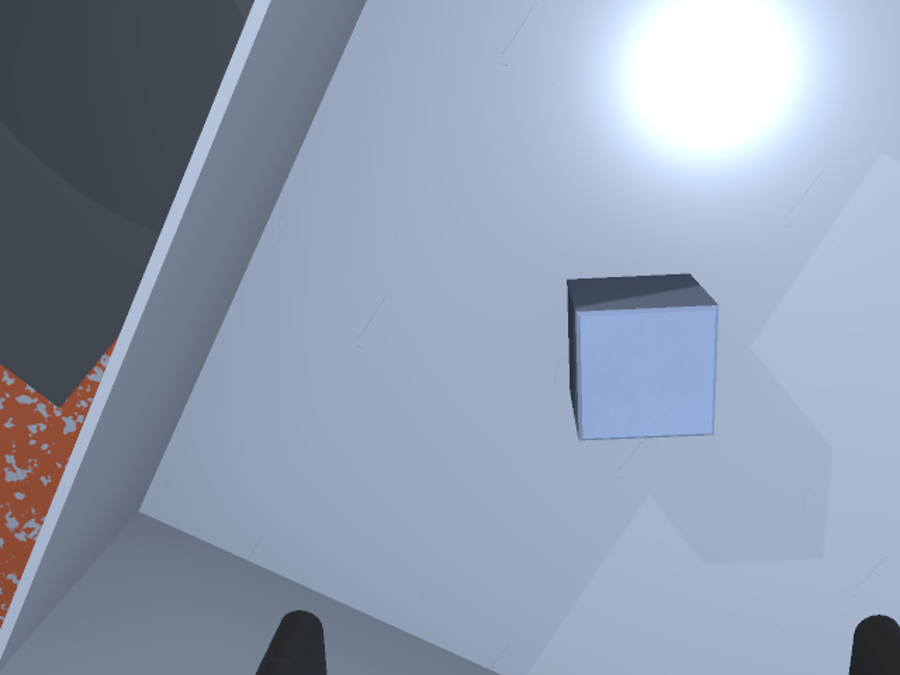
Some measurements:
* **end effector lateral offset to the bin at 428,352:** 1.6in left
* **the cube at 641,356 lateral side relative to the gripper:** right
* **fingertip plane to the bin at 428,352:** 5.1in
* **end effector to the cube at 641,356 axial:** 3.7in
